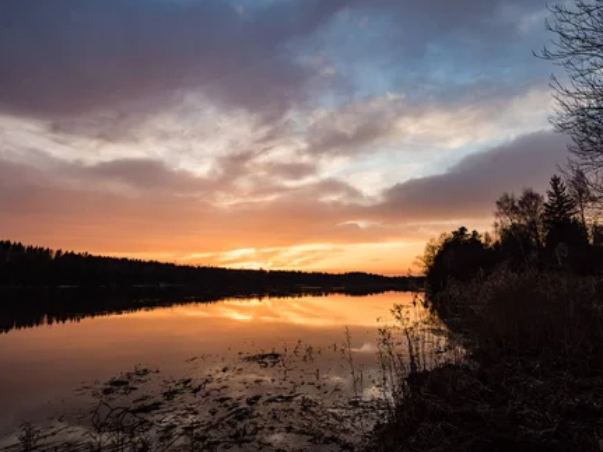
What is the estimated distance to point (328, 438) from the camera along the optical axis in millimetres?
9728

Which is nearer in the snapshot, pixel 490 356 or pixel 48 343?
pixel 490 356

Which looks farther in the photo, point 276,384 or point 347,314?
point 347,314

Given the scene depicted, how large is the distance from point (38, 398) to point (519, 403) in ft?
44.7

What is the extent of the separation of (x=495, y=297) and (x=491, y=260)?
137 feet

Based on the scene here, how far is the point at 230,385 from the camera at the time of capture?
49.8 ft

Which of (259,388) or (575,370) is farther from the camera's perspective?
(259,388)

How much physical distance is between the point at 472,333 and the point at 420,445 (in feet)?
38.4

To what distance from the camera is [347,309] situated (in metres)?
50.6

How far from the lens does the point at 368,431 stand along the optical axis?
32.6 ft

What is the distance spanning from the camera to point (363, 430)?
10.1 metres

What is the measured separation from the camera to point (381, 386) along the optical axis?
1426cm

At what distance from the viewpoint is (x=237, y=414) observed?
11748 millimetres

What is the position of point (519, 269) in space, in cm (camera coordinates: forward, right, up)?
(3170, 1539, -303)

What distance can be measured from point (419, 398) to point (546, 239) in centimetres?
5821

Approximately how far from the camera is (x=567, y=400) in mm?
7592

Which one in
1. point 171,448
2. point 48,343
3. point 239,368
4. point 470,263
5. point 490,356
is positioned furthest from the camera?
point 470,263

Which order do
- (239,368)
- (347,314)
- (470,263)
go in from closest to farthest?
(239,368) < (347,314) < (470,263)

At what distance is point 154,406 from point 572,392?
33.3ft

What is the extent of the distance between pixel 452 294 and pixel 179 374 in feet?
46.6

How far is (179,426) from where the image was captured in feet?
35.4

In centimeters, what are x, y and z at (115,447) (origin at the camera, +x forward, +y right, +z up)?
(756, -308, -365)

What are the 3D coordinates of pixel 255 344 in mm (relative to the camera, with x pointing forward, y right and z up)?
(24782, -2529, -6488)
